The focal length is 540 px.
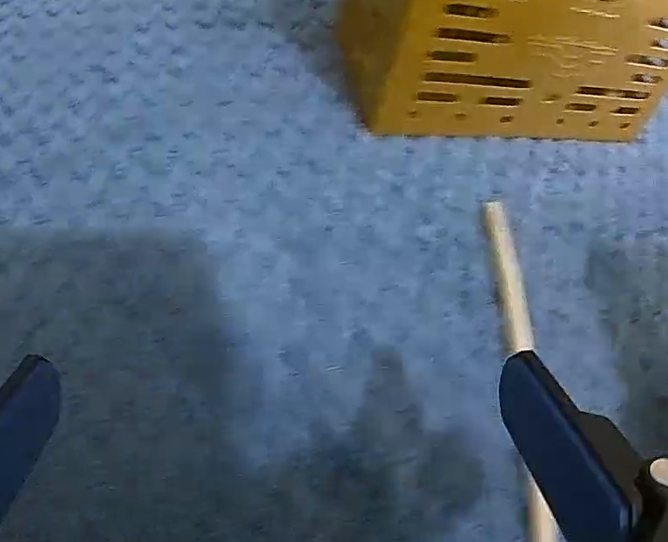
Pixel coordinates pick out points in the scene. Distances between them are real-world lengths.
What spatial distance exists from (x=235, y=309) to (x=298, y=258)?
2.8 centimetres

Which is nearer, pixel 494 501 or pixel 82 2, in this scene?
pixel 494 501

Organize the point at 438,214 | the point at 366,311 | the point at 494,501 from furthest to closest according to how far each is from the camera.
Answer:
the point at 438,214 > the point at 366,311 > the point at 494,501

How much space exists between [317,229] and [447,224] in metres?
0.049

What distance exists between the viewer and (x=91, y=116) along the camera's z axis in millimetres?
191

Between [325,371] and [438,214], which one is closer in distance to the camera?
[325,371]

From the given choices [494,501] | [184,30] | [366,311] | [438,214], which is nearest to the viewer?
[494,501]

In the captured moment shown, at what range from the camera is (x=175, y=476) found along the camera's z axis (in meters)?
0.138

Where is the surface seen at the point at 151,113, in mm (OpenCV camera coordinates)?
(-71, -62, 197)

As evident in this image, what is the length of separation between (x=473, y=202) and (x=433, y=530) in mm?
121

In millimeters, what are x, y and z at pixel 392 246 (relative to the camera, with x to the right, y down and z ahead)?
(20, -8, 188)

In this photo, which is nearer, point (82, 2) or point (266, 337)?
point (266, 337)

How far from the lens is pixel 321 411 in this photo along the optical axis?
0.155 meters

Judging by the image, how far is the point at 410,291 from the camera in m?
0.180

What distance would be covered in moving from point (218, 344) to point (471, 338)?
0.082 metres

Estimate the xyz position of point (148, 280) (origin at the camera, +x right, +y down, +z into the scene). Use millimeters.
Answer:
(-58, 4, 164)

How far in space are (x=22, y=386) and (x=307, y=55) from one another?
0.625 feet

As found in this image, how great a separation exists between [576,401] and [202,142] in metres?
0.166

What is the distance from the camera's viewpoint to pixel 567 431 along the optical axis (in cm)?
8.7

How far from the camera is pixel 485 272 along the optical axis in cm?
18.9

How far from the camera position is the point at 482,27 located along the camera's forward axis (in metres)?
0.170

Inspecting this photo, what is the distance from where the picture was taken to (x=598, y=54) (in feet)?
0.618

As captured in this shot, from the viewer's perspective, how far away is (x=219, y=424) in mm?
147
